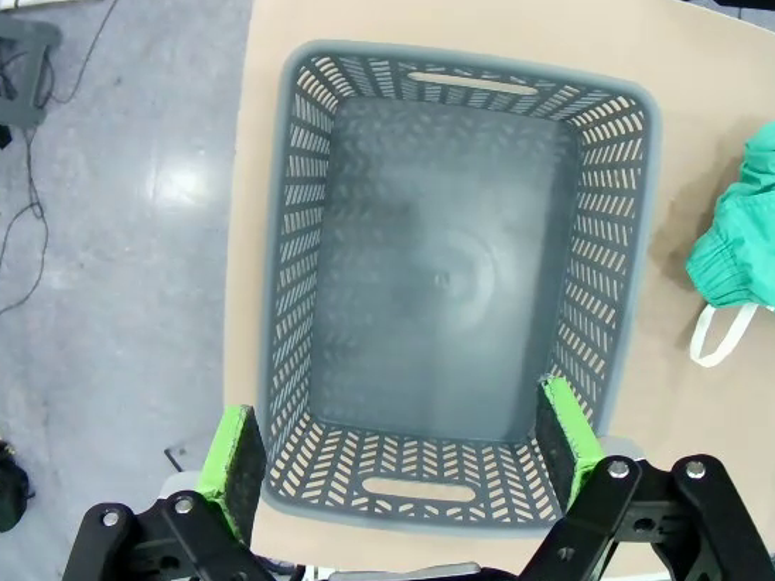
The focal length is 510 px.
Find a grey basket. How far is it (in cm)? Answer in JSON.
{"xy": [460, 197], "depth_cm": 40.1}
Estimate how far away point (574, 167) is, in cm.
39.4
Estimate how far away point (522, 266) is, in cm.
40.8
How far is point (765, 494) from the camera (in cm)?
44.2
